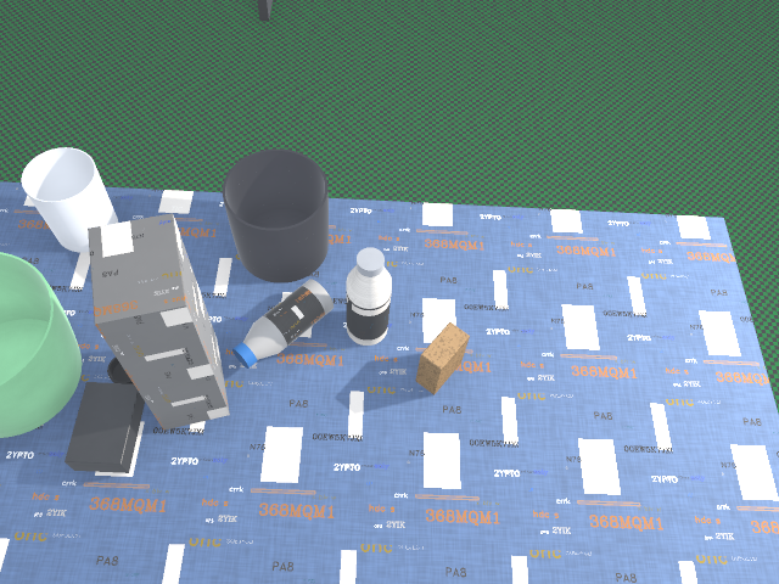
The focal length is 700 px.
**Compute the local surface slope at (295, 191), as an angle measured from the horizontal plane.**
89 degrees.

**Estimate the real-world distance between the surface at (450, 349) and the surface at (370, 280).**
12.2cm.

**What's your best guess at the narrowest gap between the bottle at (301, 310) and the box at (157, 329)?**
1.7cm.

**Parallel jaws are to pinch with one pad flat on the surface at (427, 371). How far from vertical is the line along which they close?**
90 degrees.

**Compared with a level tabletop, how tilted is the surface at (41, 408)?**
83 degrees.

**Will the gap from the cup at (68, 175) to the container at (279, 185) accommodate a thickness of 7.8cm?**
Yes.

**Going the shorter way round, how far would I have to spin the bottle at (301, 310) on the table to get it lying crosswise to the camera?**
45 degrees.

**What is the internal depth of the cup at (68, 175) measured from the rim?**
10.6cm.

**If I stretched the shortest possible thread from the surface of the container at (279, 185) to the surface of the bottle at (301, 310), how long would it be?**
2.2cm.

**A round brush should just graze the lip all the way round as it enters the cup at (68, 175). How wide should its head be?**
8.3cm.

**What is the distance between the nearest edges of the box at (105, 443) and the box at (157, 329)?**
1.5cm.

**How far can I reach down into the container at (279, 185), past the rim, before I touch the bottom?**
11.5cm.

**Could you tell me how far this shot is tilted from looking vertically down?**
31 degrees.

